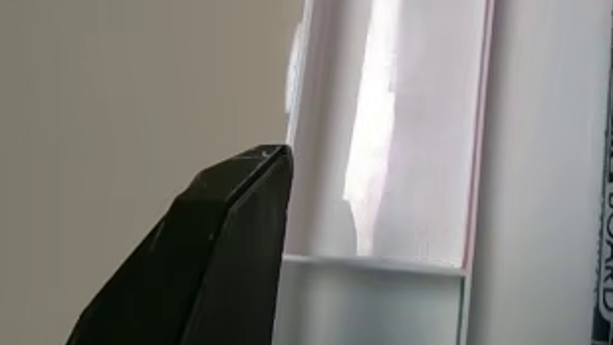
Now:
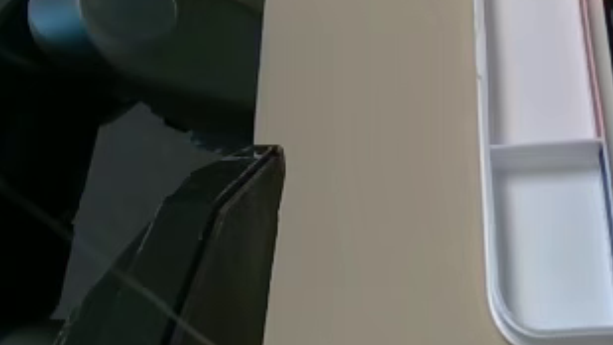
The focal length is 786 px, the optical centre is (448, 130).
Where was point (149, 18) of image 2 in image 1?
out of view
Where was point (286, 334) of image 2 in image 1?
out of view
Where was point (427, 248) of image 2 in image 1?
out of view
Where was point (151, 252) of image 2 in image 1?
on the gripper
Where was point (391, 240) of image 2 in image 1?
out of view
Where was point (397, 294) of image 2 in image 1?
out of view
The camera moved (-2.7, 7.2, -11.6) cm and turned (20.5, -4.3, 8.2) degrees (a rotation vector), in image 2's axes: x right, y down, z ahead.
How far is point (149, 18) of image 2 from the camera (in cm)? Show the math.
Match in image 1: out of view, so can't triangulate
Depth by eye ≈ 47.2 cm
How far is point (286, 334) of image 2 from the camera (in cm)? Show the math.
Match in image 1: out of view, so can't triangulate
Depth by eye ≈ 23.6 cm
